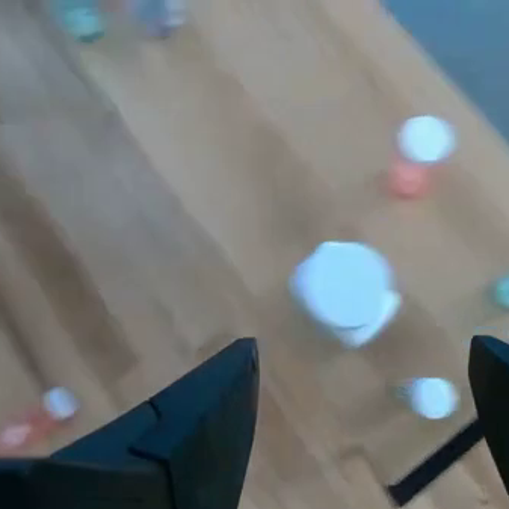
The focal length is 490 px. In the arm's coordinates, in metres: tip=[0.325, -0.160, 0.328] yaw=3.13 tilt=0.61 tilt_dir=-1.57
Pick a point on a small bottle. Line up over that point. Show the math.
Small bottle: pixel (425, 138)
Going straight down, the gripper lands at: (346, 382)
Gap right in the image ≈ 0.041 m
Gap up in the image ≈ 0.125 m
Image right, in the arm's axes = (cos(yaw), sin(yaw)) = (cos(3.13), sin(3.13)) = (-1.000, 0.012)
Image up, in the arm's axes = (-sin(yaw), cos(yaw)) = (-0.012, -1.000)
Move = gap right × image right + gap up × image up = 0.041 × (-1.000, 0.012) + 0.125 × (-0.012, -1.000) = (-0.043, -0.125) m
Goal = tip + move = (0.325, -0.160) + (-0.043, -0.125) = (0.282, -0.285) m
Distance to move = √((-0.043)² + (-0.125)²) = 0.132 m
Lined up before the move (within 0.02 m)? 0.132 ≥ 0.02, so no
